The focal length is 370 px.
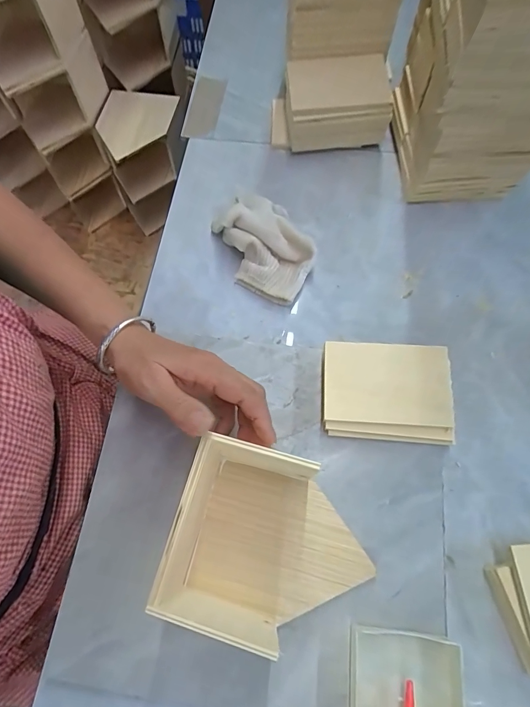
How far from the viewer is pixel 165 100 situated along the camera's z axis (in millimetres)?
643

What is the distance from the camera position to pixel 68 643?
25.5 cm

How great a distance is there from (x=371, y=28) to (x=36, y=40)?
435 mm

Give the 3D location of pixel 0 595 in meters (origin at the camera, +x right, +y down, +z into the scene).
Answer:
(-0.166, 0.152, 0.207)

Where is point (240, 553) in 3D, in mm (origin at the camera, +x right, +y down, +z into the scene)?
(-21, 164, 284)

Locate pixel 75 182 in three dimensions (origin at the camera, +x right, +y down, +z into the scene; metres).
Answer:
(-0.342, -0.300, 0.680)

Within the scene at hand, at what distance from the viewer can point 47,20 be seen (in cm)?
50.9

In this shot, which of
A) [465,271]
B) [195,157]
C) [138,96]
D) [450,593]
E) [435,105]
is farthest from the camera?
[138,96]

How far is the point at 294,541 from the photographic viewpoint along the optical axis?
0.946 ft

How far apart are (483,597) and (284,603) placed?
0.527ft

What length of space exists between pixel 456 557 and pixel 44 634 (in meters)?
0.361

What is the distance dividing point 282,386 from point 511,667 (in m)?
0.281

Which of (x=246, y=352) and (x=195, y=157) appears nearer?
(x=246, y=352)

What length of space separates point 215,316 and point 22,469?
22.7 cm

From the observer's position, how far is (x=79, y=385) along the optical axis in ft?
1.179

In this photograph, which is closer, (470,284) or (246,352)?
(246,352)

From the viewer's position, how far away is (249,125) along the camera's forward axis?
50.6 centimetres

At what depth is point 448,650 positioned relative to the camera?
250 millimetres

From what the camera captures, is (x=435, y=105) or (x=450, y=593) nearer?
(x=450, y=593)

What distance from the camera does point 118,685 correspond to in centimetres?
24.8

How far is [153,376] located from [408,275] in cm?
29.4

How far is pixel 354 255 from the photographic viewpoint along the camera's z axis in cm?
42.9

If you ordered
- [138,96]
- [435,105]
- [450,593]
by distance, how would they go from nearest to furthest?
[450,593] → [435,105] → [138,96]
